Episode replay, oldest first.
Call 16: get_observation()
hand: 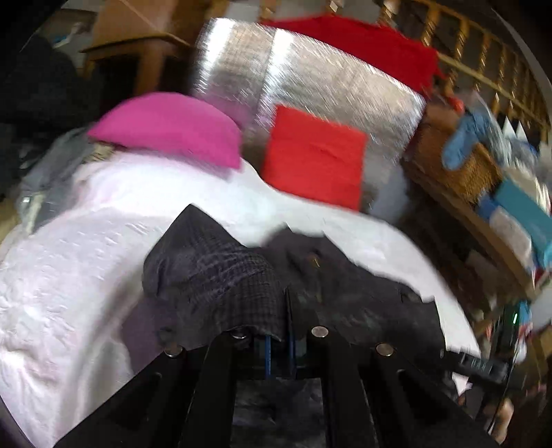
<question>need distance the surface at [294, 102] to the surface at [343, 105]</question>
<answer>~8.1 in</answer>
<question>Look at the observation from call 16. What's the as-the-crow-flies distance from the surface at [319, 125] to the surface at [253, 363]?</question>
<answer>~33.1 in</answer>
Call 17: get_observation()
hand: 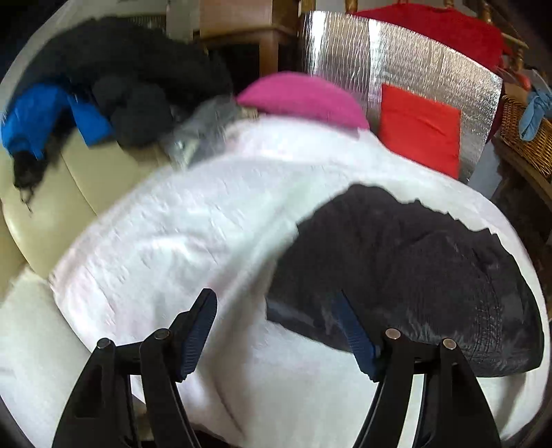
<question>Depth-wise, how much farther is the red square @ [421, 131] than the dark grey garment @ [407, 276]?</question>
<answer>~16.3 in</answer>
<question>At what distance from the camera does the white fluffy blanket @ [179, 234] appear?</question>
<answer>~13.2 in</answer>
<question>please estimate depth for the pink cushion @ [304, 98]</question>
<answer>~19.7 in</answer>
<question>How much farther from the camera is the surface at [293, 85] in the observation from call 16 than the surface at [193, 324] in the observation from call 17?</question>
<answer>23.7 in</answer>
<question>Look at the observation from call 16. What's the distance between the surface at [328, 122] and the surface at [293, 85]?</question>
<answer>~8.3 in</answer>
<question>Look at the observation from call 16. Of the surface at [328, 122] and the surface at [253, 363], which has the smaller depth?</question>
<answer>The surface at [253, 363]</answer>
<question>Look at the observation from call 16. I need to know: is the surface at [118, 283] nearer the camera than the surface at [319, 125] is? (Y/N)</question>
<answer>Y</answer>
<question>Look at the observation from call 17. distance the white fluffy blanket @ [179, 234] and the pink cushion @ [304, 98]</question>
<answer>~19.1 in</answer>
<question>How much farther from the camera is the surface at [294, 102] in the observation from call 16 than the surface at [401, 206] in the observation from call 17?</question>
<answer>16.2 in</answer>
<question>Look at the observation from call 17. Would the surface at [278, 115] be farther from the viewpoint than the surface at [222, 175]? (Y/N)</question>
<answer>Y</answer>
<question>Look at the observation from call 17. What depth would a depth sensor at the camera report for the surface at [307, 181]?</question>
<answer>~17.5 in</answer>
